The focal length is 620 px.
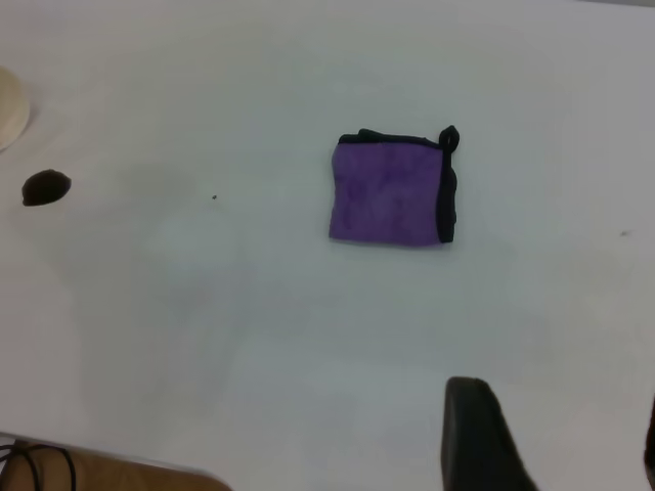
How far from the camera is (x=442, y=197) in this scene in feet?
1.84

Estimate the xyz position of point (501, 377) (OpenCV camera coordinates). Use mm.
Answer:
(139, 98, 483)

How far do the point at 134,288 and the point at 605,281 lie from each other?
0.40 metres

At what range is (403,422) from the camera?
0.47 metres

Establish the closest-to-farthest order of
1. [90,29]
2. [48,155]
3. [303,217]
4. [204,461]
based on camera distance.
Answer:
1. [204,461]
2. [303,217]
3. [48,155]
4. [90,29]

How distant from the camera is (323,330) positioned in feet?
1.67

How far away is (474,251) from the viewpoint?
544 millimetres

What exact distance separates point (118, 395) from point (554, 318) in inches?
13.87

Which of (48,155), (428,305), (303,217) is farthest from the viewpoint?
(48,155)

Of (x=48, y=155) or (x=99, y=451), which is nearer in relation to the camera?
(x=99, y=451)

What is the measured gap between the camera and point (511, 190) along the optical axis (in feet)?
1.89

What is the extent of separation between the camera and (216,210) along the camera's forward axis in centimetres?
57.9

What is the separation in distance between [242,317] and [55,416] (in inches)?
6.29

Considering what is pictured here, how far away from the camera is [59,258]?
0.56m

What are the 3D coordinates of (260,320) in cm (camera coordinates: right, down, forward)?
(-5.1, 5.8, 51.8)

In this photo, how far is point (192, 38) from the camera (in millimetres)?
706

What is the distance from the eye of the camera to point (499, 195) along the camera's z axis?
0.57 metres

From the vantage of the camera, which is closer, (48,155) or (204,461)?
(204,461)

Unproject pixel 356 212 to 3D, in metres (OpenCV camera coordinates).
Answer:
(0.031, -0.035, 0.557)

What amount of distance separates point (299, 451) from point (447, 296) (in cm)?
17.6

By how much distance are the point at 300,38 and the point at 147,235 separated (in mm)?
293

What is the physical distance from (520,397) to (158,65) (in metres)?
0.50

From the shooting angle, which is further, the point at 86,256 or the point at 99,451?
the point at 86,256
